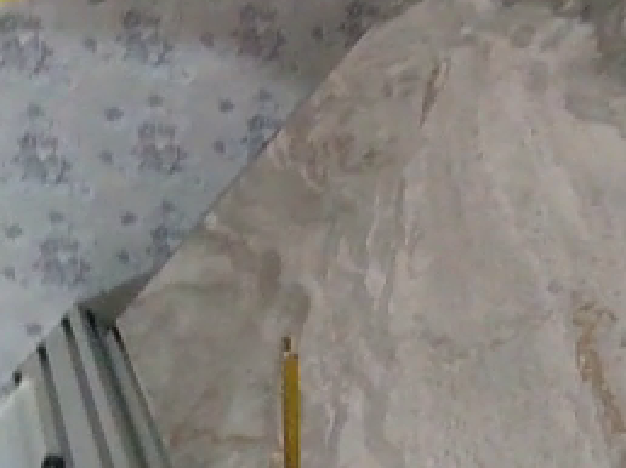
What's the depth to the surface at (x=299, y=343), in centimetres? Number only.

52.4

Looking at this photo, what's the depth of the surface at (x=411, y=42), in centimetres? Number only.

61.4

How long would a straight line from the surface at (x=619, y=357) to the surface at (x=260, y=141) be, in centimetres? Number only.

42.2

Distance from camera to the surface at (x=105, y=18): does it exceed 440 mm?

yes

